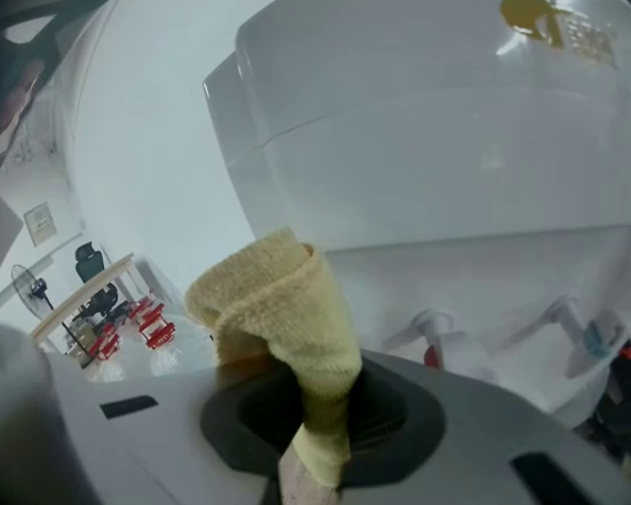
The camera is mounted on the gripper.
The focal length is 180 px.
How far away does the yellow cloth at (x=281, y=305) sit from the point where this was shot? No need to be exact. about 71 millimetres
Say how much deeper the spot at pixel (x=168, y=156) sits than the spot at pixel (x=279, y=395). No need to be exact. about 389 millimetres
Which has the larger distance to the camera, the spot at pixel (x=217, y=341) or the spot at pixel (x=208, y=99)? the spot at pixel (x=208, y=99)
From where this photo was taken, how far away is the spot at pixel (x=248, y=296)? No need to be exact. about 73 millimetres
